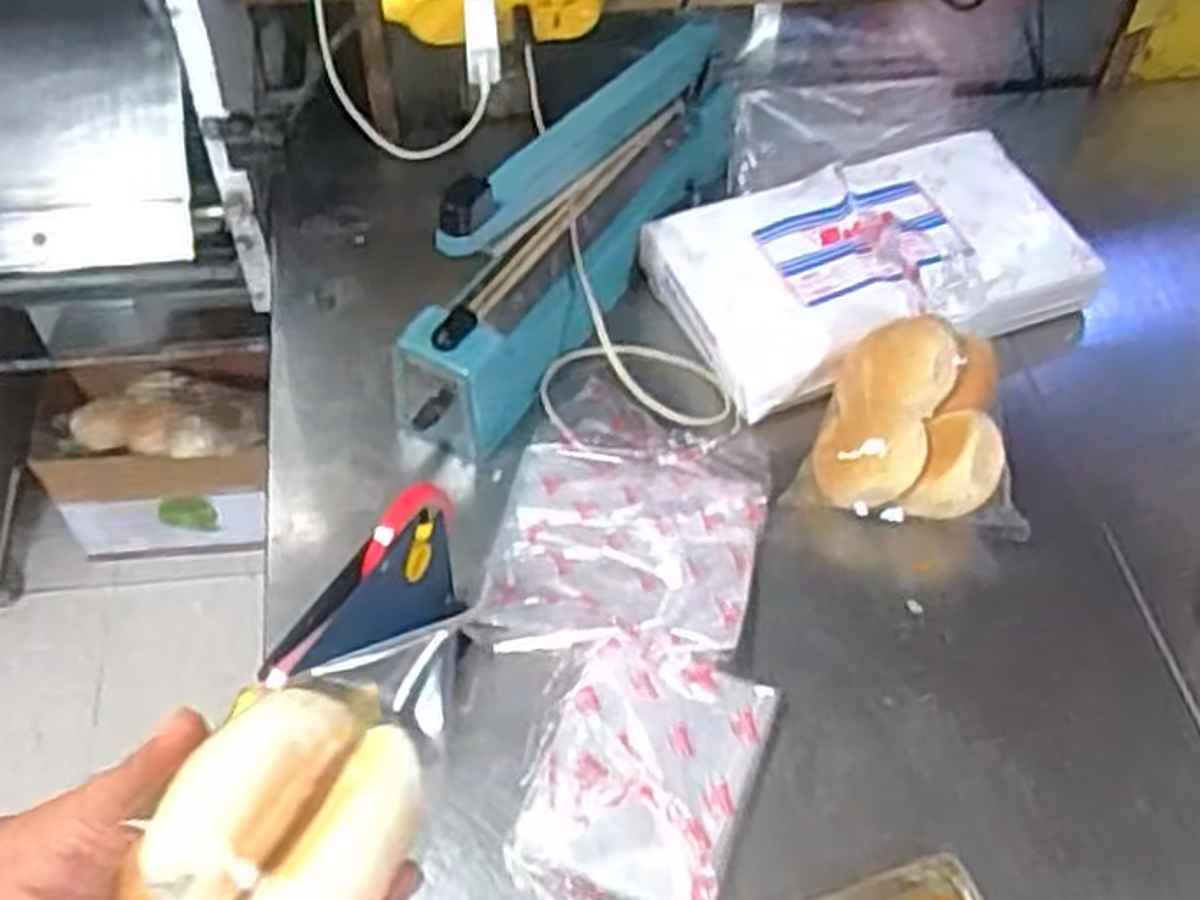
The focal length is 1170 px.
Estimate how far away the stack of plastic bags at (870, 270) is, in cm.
95.0
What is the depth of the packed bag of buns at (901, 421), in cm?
83.6
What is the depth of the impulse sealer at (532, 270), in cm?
92.5
